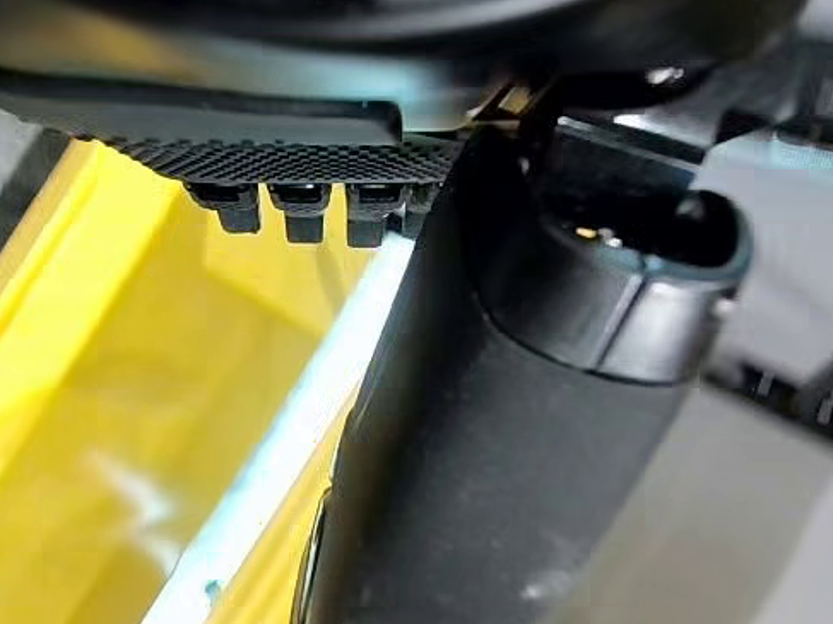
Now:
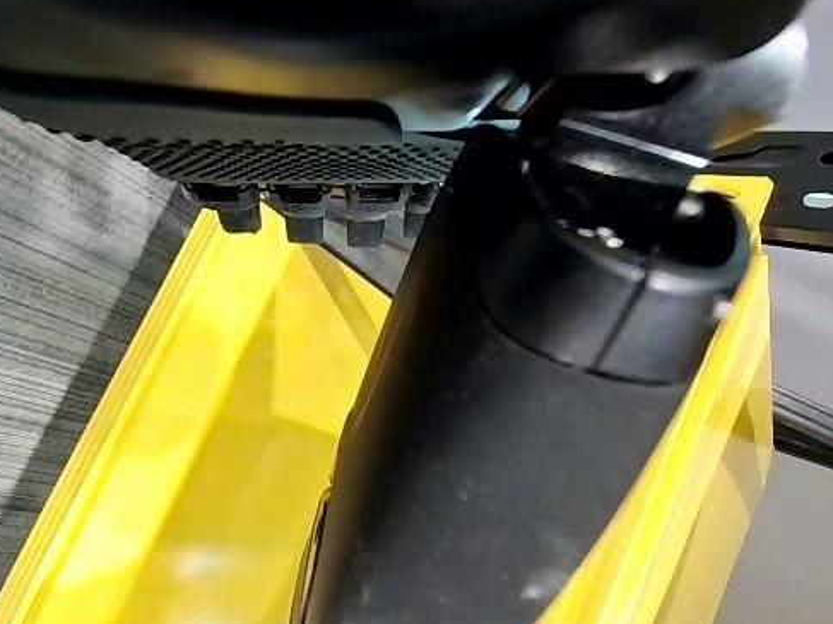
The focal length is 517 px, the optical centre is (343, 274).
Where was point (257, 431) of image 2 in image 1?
[179, 256]
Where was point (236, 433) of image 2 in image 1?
[159, 254]
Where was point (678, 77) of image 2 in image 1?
on the gripper
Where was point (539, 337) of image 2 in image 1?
on the gripper
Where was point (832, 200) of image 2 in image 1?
hidden
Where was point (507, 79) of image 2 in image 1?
on the gripper
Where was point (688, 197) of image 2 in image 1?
on the gripper
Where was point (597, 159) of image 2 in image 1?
moved
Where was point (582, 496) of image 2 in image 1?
on the gripper
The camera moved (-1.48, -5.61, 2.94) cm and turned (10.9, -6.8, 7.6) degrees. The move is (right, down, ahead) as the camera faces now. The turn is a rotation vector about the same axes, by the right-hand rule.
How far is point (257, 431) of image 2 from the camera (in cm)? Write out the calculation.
Match in image 1: (179, 256)
Lens distortion: small
Corrected for the turn = (179, 256) rotated by (-10.9, 6.8, -7.6) degrees = (248, 372)
Shift in y = 372 - 431 = -59 px
Pixels from centre = 372 - 274 = 98 px
Depth = (focal length × move down - pixels from centre × move ahead) / shift = (517 × (-5.61) - 98 × 2.94) / (-59) = (-2900.37 - 288.12) / (-59) = -3188.49 / (-59) = 54.0 cm
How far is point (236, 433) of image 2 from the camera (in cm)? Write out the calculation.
Match in image 1: (159, 254)
Lens distortion: small
Corrected for the turn = (159, 254) rotated by (-10.9, 6.8, -7.6) degrees = (229, 372)
Shift in y = 372 - 433 = -61 px
Pixels from centre = 372 - 274 = 98 px
Depth = (focal length × move down - pixels from centre × move ahead) / shift = (517 × (-5.61) - 98 × 2.94) / (-61) = (-2900.37 - 288.12) / (-61) = -3188.49 / (-61) = 52.3 cm
